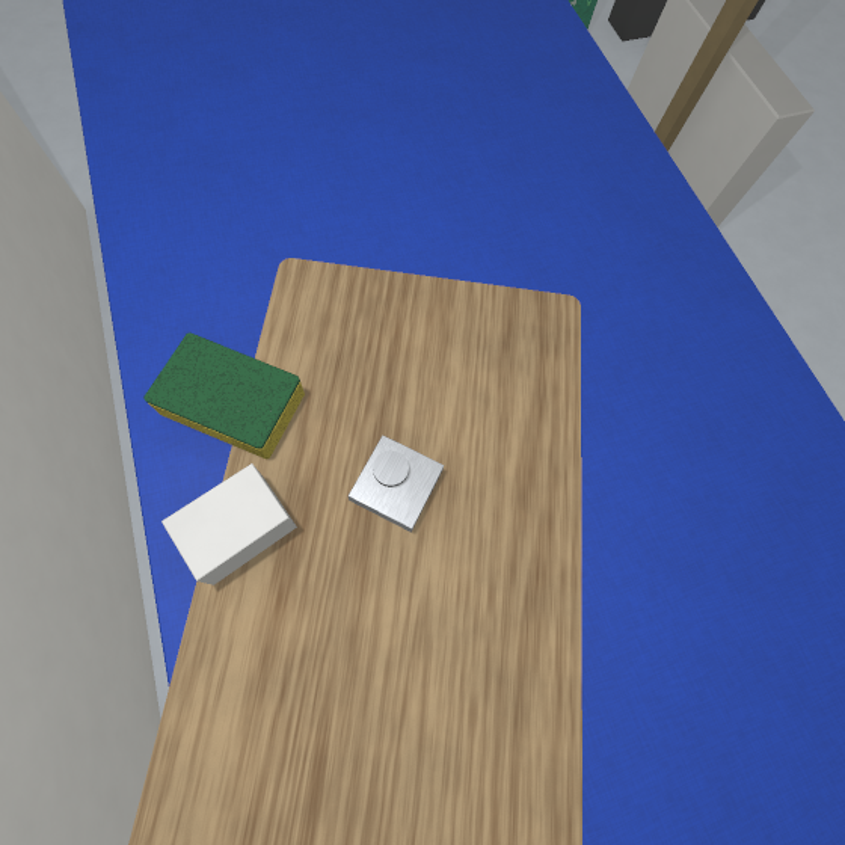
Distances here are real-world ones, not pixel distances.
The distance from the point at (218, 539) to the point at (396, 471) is 6.0 inches.
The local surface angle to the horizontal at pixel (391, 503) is 0°.
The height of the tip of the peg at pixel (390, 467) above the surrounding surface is 0.3 inches.
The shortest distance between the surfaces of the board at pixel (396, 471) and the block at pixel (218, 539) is 2.0 inches.
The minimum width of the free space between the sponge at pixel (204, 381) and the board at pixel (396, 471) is 3.3 inches.
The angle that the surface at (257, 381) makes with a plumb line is 90°.
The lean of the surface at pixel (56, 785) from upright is 0°.
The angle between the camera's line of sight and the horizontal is 68°.
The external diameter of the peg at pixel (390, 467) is 1.2 inches.
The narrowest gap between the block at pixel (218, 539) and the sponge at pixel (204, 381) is 0.6 inches.
